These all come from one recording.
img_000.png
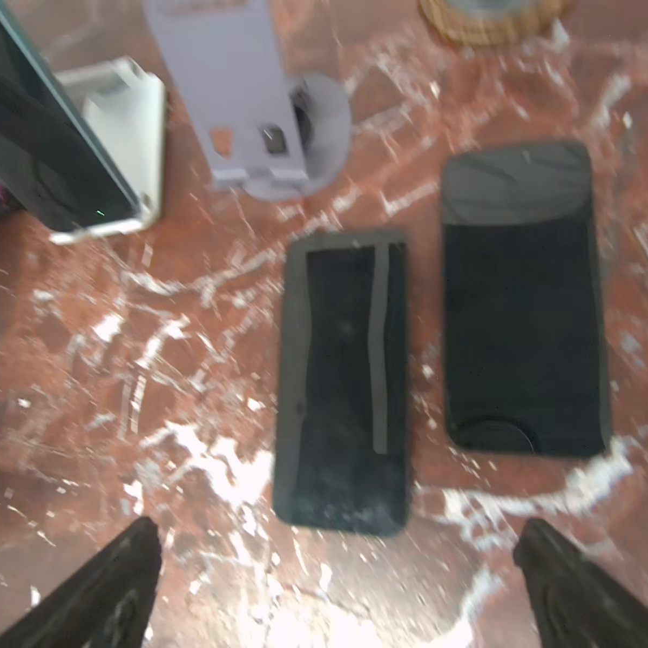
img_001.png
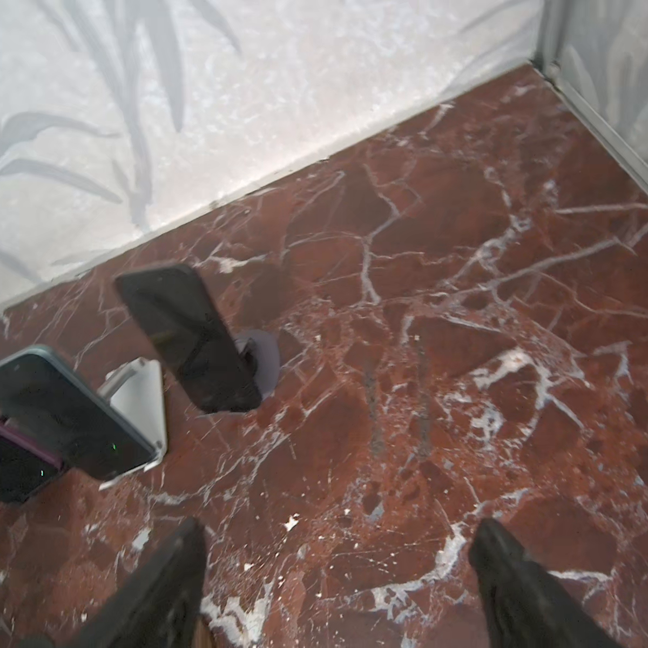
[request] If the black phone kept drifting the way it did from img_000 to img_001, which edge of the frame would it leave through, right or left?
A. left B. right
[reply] A
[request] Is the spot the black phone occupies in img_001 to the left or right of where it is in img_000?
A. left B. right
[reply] A
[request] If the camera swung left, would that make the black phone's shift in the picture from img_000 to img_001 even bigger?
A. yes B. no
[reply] B
